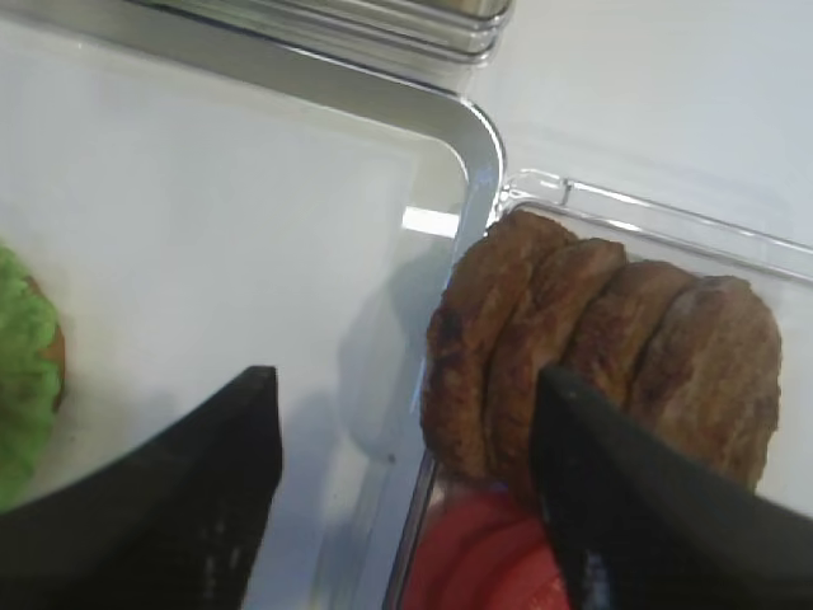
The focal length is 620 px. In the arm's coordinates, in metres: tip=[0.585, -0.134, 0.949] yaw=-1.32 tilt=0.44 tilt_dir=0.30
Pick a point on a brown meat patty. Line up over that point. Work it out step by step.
Brown meat patty: pixel (616, 324)
Where the gripper would land: (412, 370)
Error right in the picture ≈ 0.060 m
Error up in the picture ≈ 0.018 m
Picture right, in the arm's axes = (cos(yaw), sin(yaw)) = (cos(-1.32), sin(-1.32)) = (0.248, -0.969)
Picture up, in the arm's axes = (-sin(yaw), cos(yaw)) = (0.969, 0.248)
Move = error right × picture right + error up × picture up = 0.060 × (0.248, -0.969) + 0.018 × (0.969, 0.248) = (0.032, -0.054) m
Goal = tip + move = (0.585, -0.134) + (0.032, -0.054) = (0.617, -0.188) m
Length of the move = √(0.032² + (-0.054)²) = 0.063 m
Lined up before moving (within 0.02 m)? 0.063 ≥ 0.02, so no
